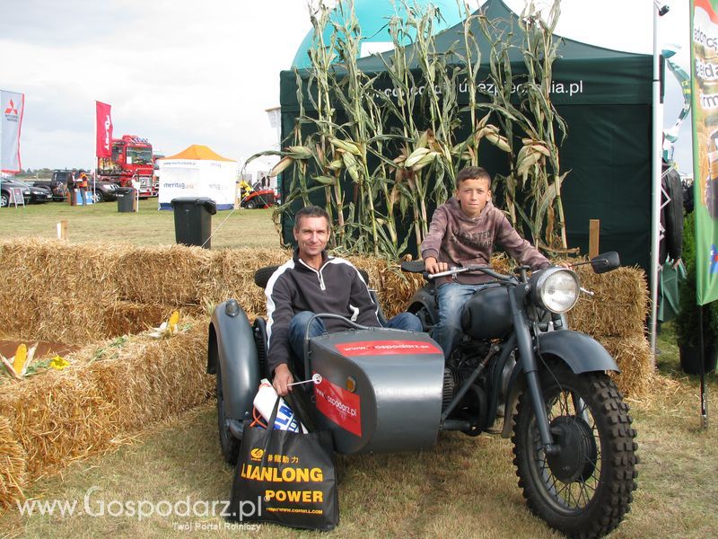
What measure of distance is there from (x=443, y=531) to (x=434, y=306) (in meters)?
1.21

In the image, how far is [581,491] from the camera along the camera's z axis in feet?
8.73

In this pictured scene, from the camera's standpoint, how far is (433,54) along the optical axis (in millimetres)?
5473

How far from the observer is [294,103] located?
6.12 metres

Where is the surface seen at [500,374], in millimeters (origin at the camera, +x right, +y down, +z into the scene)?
(583, 432, 2883)

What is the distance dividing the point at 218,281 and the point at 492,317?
3.24 meters

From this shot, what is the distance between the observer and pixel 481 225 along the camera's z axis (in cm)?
377

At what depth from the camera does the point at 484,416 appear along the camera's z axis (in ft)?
9.78

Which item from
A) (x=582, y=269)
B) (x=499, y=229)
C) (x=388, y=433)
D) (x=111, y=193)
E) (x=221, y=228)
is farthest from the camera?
(x=111, y=193)

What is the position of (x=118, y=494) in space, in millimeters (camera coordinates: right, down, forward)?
(-1045, 975, 3029)

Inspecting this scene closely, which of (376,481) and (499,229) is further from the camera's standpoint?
(499,229)

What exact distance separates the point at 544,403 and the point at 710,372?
3058 mm

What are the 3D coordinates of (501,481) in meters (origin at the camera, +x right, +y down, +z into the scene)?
(0.64, 0.96, 3.16)

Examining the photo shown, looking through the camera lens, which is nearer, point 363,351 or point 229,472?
point 363,351

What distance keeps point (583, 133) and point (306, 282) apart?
10.7 ft

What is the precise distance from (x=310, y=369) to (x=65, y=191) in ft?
93.7

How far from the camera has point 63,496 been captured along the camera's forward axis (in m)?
3.01

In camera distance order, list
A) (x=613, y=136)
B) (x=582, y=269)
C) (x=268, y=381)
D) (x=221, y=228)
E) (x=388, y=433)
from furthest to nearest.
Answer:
(x=221, y=228) > (x=613, y=136) > (x=582, y=269) > (x=268, y=381) > (x=388, y=433)

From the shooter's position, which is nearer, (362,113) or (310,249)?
(310,249)

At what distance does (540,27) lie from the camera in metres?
5.21

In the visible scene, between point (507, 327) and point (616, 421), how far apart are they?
0.65 meters

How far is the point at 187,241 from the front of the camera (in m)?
8.81

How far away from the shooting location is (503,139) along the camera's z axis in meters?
5.34
